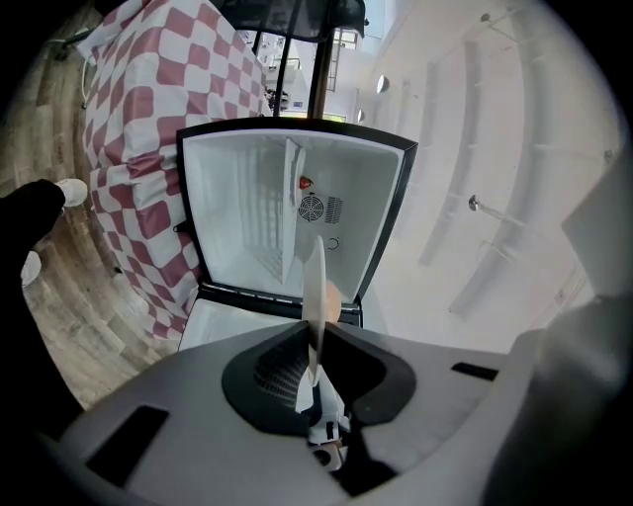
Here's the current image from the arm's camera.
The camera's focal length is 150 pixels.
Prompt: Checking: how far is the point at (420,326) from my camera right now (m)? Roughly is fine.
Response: The point at (420,326) sits about 1.87 meters away.

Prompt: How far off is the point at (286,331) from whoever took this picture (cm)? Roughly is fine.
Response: 9 centimeters.

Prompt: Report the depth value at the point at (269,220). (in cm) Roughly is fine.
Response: It's roughly 51 centimeters from the lens.

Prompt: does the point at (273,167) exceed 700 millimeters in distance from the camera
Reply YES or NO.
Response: NO.

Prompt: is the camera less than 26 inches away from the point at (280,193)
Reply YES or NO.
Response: YES.

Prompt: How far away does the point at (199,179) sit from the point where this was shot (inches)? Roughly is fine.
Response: Around 11 inches.

